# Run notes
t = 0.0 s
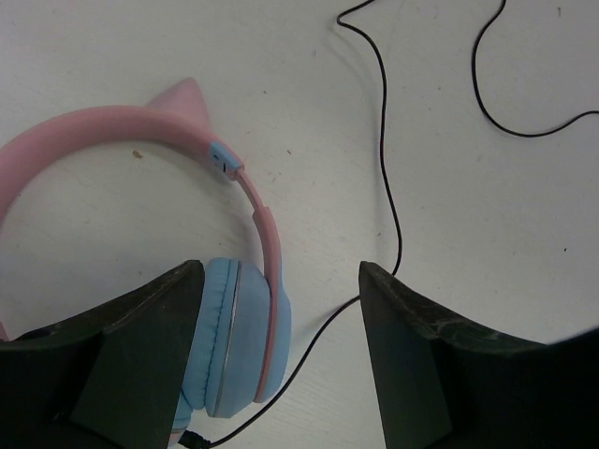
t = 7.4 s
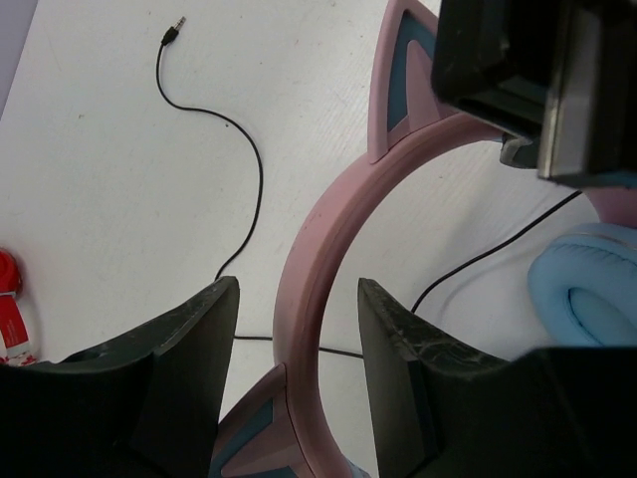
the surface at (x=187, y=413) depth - 9.0 cm.
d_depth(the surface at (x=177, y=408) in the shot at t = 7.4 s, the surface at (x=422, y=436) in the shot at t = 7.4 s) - 2.5 cm.
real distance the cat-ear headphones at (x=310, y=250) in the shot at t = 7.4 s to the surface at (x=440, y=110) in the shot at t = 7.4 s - 6.1 cm.
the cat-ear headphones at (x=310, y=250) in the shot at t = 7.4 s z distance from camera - 12.2 cm.
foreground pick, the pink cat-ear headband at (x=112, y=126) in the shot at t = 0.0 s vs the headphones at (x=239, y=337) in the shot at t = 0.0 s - The headphones.
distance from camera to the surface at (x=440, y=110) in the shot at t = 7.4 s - 12.4 cm.
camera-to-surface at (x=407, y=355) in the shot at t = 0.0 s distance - 8.3 cm.
